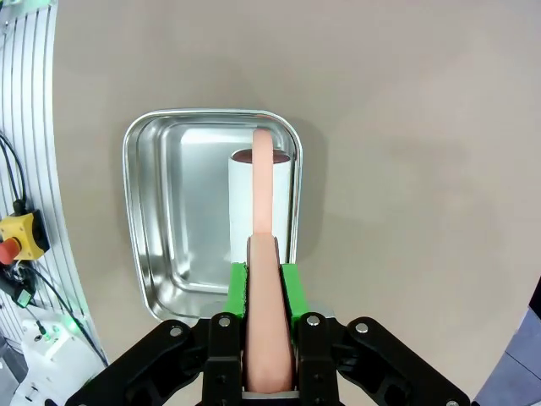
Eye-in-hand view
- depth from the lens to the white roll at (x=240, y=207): 20.0 centimetres
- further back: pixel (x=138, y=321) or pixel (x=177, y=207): pixel (x=138, y=321)
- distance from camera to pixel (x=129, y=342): 33.6 centimetres
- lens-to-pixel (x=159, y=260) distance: 27.1 centimetres
